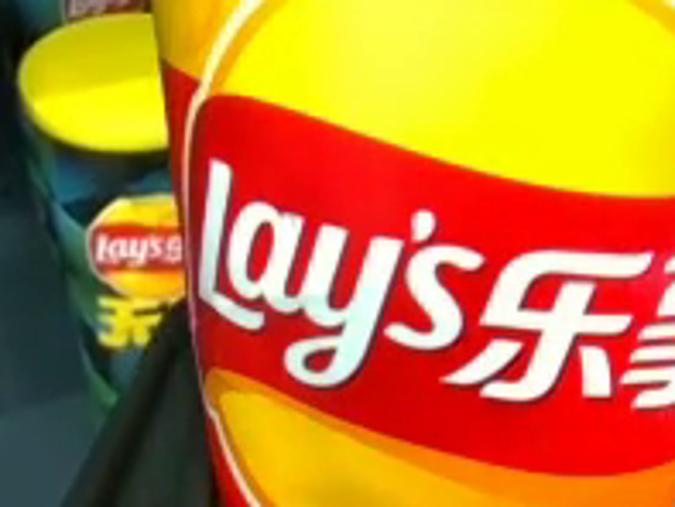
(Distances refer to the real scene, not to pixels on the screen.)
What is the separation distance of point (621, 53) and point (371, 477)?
3.7 cm

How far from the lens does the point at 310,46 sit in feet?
0.250

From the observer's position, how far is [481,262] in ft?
0.257

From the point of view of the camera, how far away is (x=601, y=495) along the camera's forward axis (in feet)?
0.283

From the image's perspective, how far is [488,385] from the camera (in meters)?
0.082

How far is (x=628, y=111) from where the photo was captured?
2.87 inches

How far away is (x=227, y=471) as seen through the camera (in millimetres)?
97

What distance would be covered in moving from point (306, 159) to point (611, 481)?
0.034 metres

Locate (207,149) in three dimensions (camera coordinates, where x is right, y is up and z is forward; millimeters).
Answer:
(-10, 8, 85)

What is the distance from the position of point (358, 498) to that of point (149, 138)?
0.879 feet

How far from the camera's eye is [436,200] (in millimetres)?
77

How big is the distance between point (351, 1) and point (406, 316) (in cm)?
2.2

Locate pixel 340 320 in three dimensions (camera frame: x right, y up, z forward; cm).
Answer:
(0.0, -0.5, 8.3)

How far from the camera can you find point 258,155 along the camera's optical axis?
82mm

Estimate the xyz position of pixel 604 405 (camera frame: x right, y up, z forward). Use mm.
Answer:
(20, -11, 83)

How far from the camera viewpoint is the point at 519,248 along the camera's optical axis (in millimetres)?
77

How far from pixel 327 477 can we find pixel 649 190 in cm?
3.4
